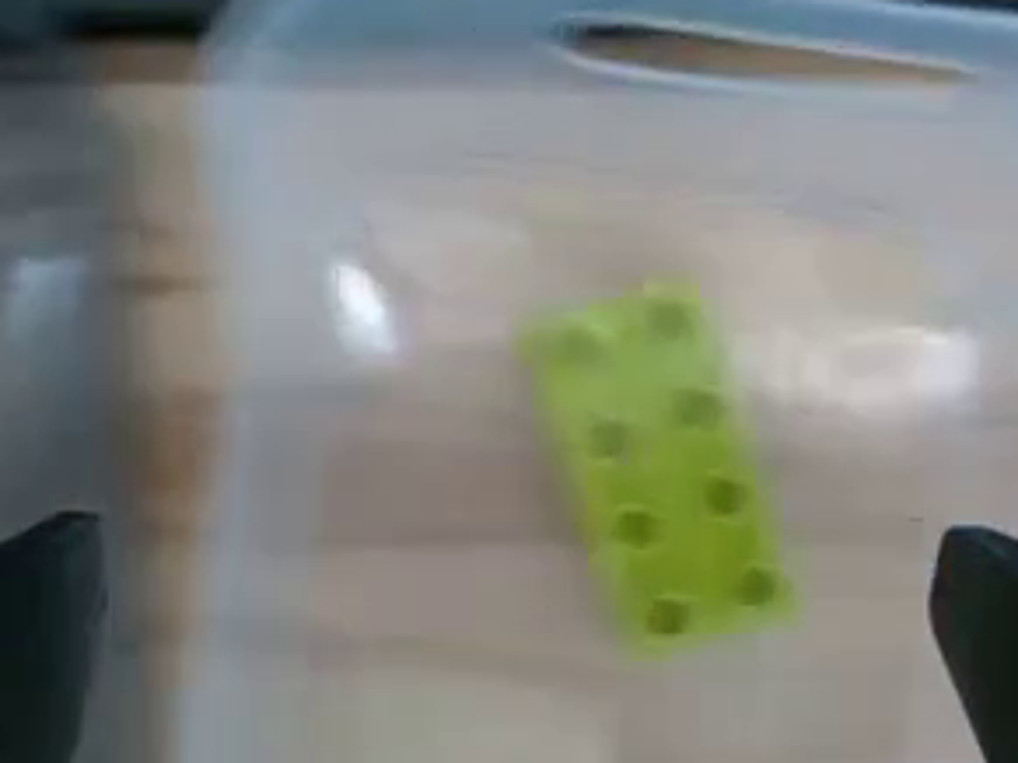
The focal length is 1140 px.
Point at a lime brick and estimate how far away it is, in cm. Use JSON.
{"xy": [659, 467], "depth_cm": 20.2}
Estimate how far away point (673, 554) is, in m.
0.204
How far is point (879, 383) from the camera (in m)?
0.213
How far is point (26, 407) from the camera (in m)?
0.215
